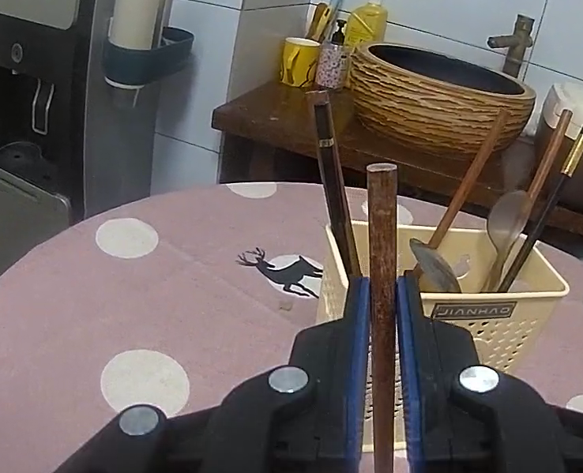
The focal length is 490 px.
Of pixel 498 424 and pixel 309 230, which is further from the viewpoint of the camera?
pixel 309 230

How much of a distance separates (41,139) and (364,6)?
0.795 m

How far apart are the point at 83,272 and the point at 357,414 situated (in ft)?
1.377

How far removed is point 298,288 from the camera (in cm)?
48.1

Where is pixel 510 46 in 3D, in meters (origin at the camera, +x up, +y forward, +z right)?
(0.429, 0.956, 0.492)

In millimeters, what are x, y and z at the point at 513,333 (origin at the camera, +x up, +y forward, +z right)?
(-63, 269, 131)

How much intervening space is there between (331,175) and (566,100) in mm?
636

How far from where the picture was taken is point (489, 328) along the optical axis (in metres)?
0.263

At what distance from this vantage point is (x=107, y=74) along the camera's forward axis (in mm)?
747

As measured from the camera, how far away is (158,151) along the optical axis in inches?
41.44

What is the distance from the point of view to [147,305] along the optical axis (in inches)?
16.65

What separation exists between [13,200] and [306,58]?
2.387 ft

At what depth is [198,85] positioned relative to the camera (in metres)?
0.944

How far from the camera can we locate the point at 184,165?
1.045m

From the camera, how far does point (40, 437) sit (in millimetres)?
285

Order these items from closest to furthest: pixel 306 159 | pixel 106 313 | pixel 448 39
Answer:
pixel 106 313
pixel 306 159
pixel 448 39

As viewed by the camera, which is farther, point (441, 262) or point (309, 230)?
point (309, 230)

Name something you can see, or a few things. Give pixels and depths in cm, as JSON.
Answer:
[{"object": "dotted worktop", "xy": [82, 343], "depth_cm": 36.8}, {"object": "single chopstick", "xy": [382, 390], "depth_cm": 12.0}, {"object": "holder", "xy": [446, 304], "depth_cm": 24.4}]
